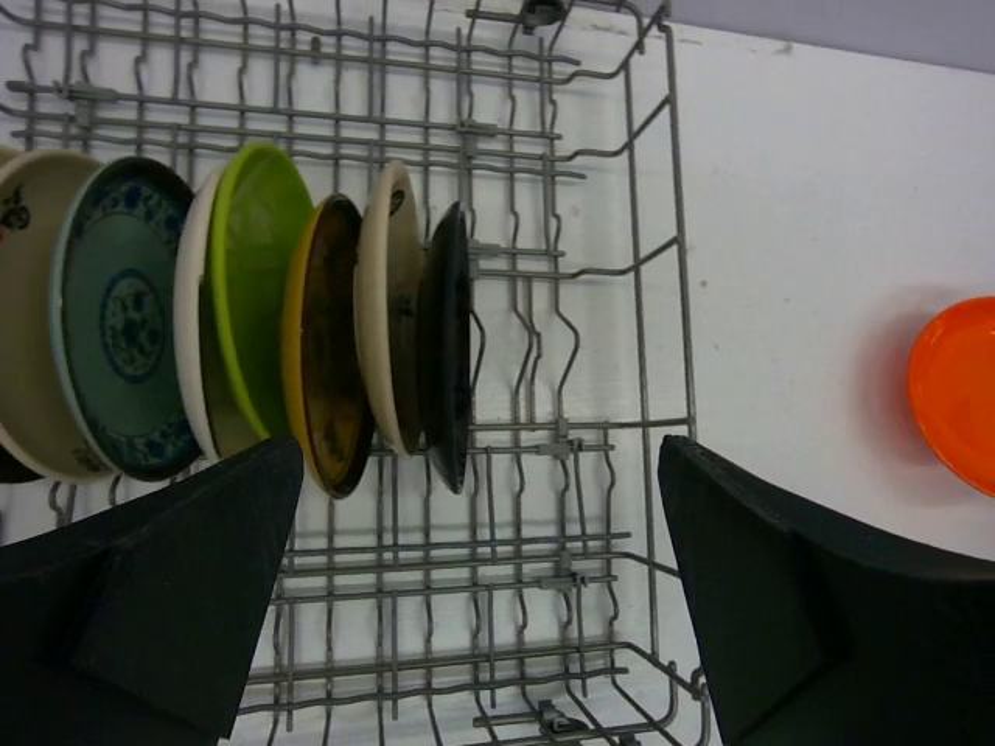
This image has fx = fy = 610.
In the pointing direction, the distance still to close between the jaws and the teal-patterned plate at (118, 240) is 0.138m.
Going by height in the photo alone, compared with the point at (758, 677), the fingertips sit higher.
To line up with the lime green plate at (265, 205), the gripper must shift left.
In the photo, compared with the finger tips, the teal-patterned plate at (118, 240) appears higher.
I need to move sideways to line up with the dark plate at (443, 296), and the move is 0.018m to the left.
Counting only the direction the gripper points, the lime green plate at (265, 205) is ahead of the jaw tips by 0.160m.
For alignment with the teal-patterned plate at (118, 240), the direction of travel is left.
